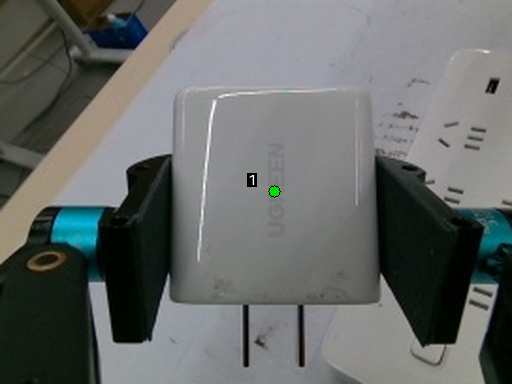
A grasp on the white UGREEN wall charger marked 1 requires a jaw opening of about 4 cm.
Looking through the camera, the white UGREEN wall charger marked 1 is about 9 cm away.
